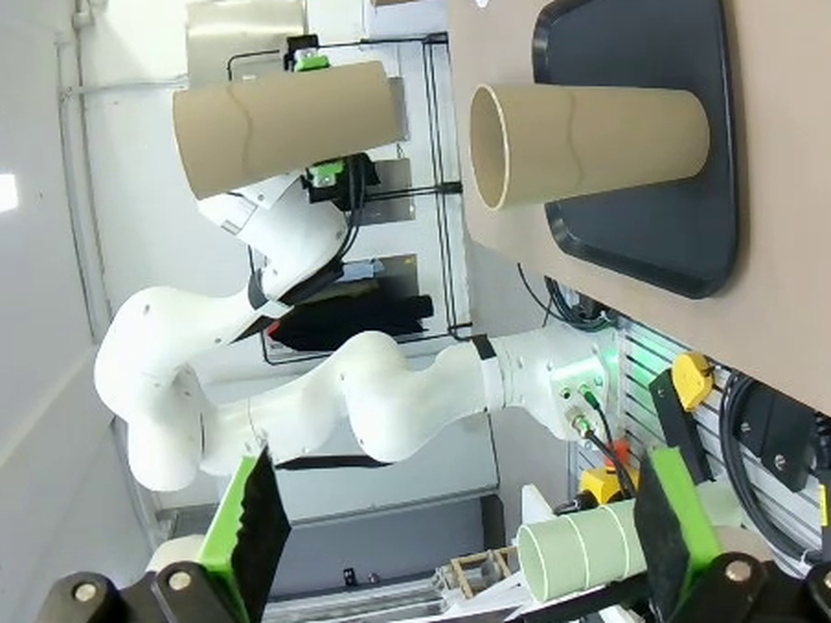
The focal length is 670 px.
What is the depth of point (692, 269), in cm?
49.1
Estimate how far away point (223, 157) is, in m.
0.453
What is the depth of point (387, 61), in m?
4.167
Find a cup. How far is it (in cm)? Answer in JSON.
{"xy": [545, 142], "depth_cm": 40.3}
